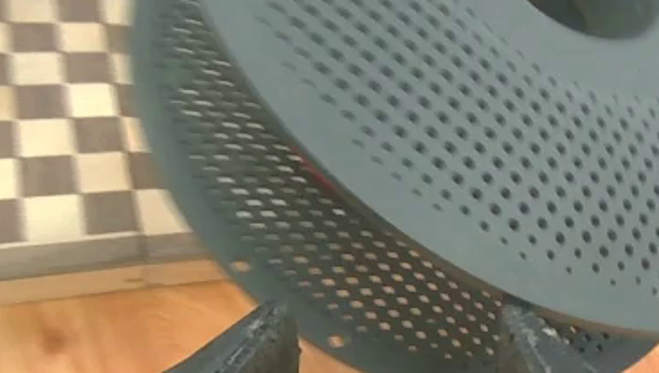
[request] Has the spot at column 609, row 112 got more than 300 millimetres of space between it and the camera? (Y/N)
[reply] N
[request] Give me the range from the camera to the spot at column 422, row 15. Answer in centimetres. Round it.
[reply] I'd say 15 centimetres.
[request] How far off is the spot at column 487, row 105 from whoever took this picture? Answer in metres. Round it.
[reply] The camera is 0.15 metres from the spot at column 487, row 105.
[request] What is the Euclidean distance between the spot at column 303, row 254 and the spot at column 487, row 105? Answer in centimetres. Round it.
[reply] I get 6 centimetres.
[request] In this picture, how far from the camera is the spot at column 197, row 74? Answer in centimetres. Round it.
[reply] 20 centimetres, roughly.
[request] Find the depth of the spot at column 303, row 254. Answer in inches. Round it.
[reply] Maybe 7 inches.
